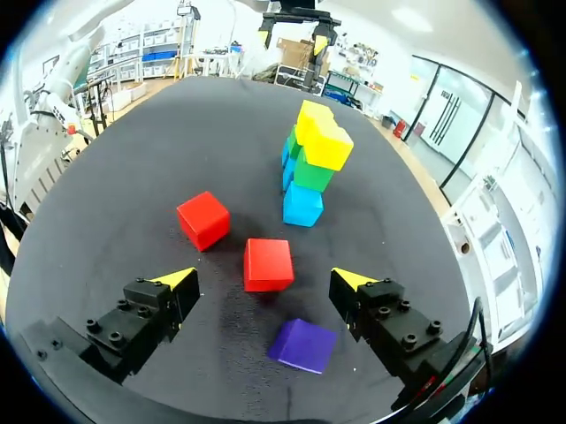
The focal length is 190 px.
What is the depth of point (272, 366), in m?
0.091
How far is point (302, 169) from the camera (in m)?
0.155
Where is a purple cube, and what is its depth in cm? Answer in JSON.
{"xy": [303, 344], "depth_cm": 8.3}
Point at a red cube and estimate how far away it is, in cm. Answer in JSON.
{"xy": [203, 216], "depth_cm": 12.8}
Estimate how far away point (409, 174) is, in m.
0.336
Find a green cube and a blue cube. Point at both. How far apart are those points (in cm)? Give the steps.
Green cube: pixel (311, 177), depth ≈ 15.6 cm
Blue cube: pixel (303, 207), depth ≈ 16.5 cm
Difference in the image plane ≈ 2.6 cm
Depth difference = 16.5 − 15.6 = 0.9 cm
Distance = √(difference in the image plane² + depth difference²) = √(2.6² + 0.9²) = 2.8 cm
